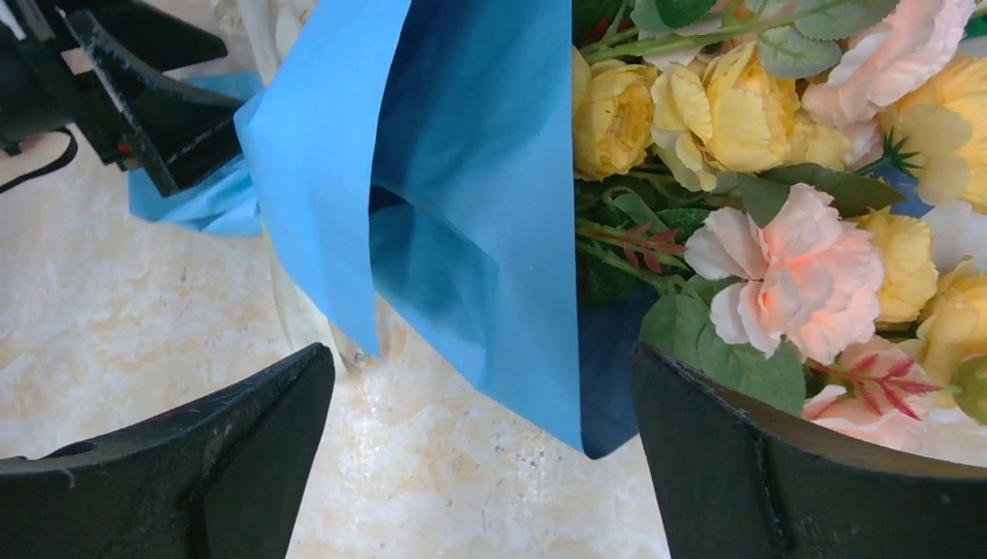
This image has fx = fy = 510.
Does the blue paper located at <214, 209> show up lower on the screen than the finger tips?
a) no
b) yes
a

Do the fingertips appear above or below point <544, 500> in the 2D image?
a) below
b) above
b

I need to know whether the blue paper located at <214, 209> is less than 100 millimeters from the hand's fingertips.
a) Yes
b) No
b

